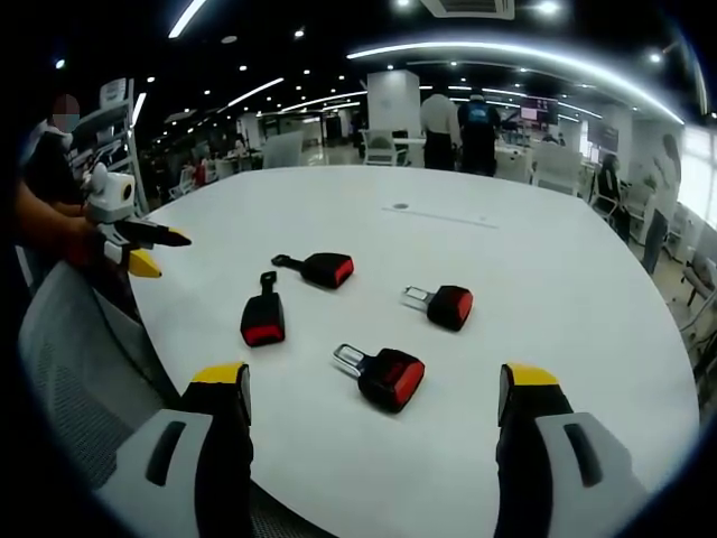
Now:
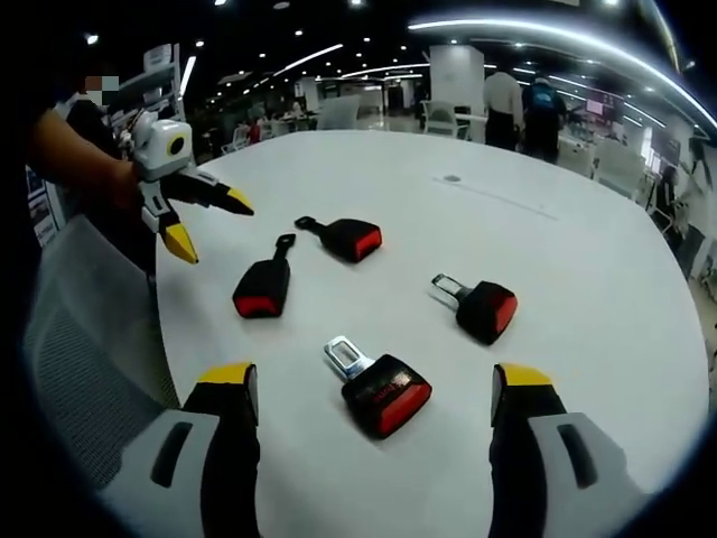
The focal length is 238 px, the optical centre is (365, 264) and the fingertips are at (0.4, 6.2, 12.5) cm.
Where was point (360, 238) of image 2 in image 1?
[337, 267]
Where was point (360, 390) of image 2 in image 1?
[372, 377]
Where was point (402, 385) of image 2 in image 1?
[403, 366]
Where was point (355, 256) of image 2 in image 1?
[335, 282]
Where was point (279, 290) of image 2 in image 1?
[278, 319]
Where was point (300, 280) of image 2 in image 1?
[291, 309]
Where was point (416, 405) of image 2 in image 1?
[416, 380]
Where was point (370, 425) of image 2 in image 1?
[386, 403]
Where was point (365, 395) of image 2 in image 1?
[377, 379]
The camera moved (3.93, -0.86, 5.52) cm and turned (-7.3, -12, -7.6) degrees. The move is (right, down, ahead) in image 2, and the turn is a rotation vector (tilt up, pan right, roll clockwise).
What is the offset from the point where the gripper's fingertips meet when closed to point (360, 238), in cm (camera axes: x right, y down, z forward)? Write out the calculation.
In image 1: (337, 267)
Lens distortion: small
Without the rotation = (337, 267) rotated by (7.3, 12, 7.6) degrees = (389, 236)
Parallax in x = 389 - 360 = 29 px
Pixels from centre = 389 - 365 = 24 px
Depth = (focal length × move right - pixels from centre × move ahead) / parallax = (238 × 3.93 - 24 × 5.52) / 29 = (935.34 - 132.48) / 29 = 802.86 / 29 = 27.7 cm
Right of the camera = (x - centre x) × depth / focal length = (360 - 365) × 27.7 / 238 = -0.6 cm
Down from the camera = (y - centre y) × depth / focal length = (238 - 264) × 27.7 / 238 = -3.0 cm
From the fingertips = (right, down, depth) - fingertips = (-0.6, -3.0, 27.7) - (0.4, 6.2, 12.5) = (-1.0, -9.2, 15.2) cm
If I closed now, would that point be between the fingertips? no
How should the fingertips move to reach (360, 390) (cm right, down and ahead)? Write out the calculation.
In image 1: (372, 377)
Lens distortion: small
Without the rotation = (372, 377) rotated by (7.3, 12, 7.6) degrees = (408, 347)
Parallax in x = 408 - 360 = 48 px
Pixels from centre = 408 - 365 = 43 px
Depth = (focal length × move right - pixels from centre × move ahead) / parallax = (238 × 3.93 - 43 × 5.52) / 48 = (935.34 - 237.36) / 48 = 697.98 / 48 = 14.5 cm
Right of the camera ≈ -0.3 cm
Down from the camera ≈ 8.5 cm
From the fingertips = (right, down, depth) - fingertips = (-0.3, 8.5, 14.5) - (0.4, 6.2, 12.5) = (-0.7, 2.3, 2.0) cm
If I closed now, would that point be between the fingertips? no
